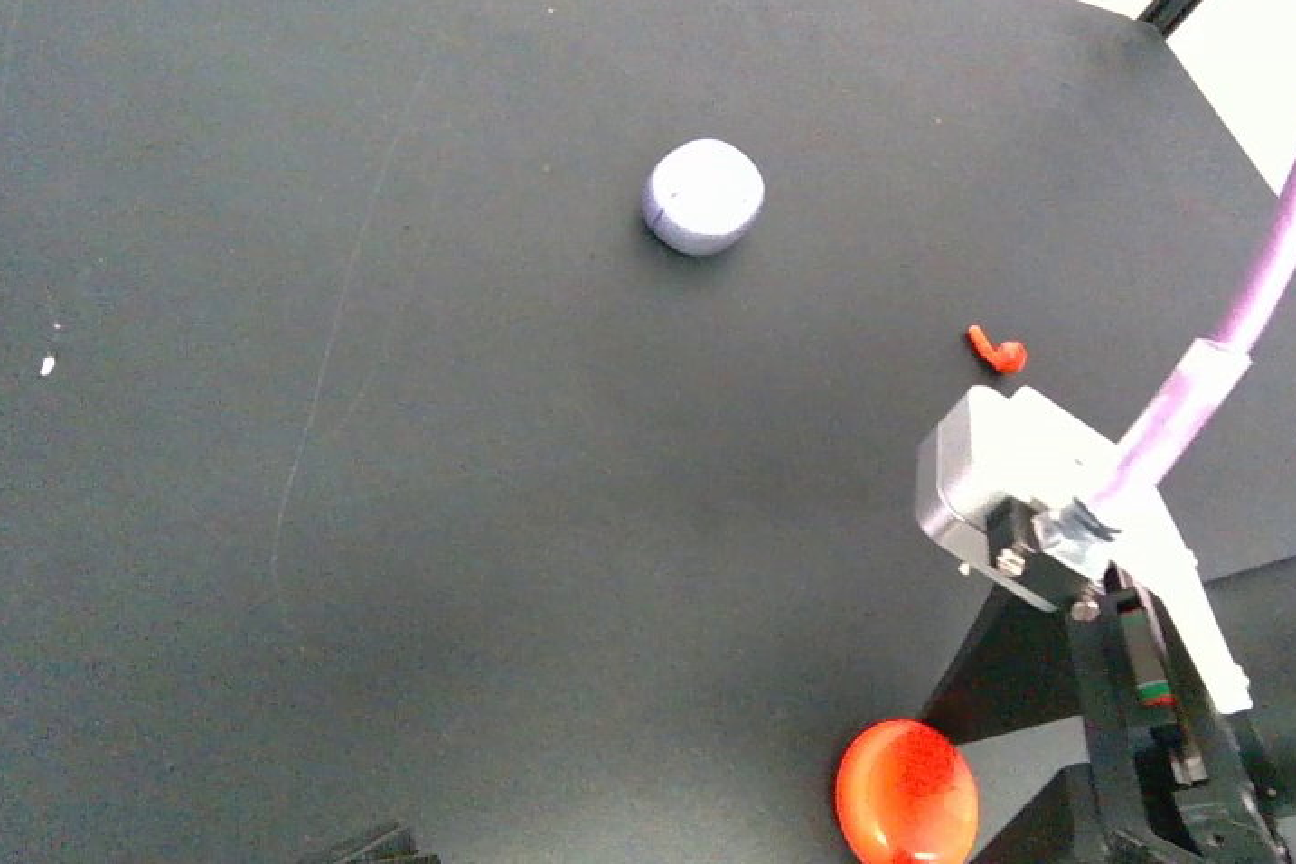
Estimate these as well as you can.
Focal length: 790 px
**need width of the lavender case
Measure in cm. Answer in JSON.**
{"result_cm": 4.7}

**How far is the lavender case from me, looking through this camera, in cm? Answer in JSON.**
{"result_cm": 33.9}

